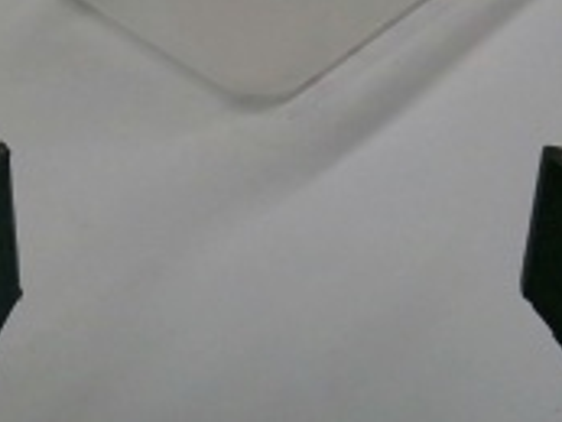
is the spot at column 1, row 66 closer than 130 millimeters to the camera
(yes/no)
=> no
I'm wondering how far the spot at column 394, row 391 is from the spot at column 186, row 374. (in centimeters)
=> 5 centimeters
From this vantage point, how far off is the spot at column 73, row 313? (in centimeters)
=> 19 centimeters
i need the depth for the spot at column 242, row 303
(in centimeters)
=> 20 centimeters
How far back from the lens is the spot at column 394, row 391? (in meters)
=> 0.18 meters
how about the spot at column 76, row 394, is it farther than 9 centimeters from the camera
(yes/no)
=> yes
